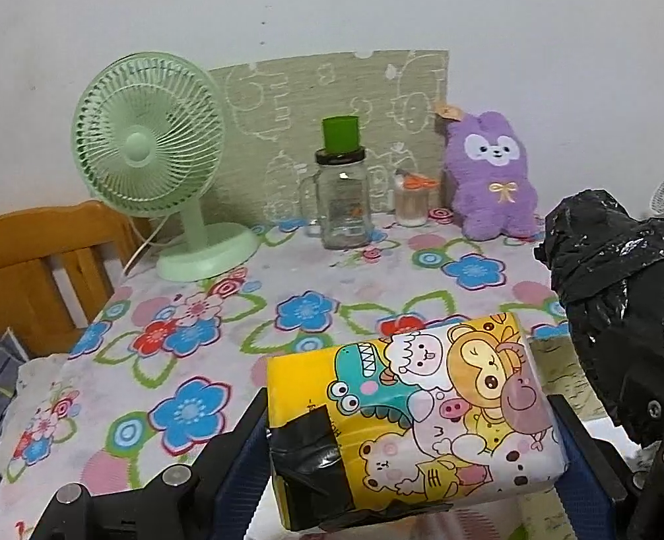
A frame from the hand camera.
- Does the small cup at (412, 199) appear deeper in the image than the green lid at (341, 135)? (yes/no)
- Yes.
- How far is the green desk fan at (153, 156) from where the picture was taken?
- 44.7 cm.
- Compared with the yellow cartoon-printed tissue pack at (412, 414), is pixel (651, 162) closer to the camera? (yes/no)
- No.
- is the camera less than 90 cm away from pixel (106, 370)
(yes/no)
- Yes.
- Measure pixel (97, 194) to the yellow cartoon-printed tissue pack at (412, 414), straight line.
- 54.2 cm.
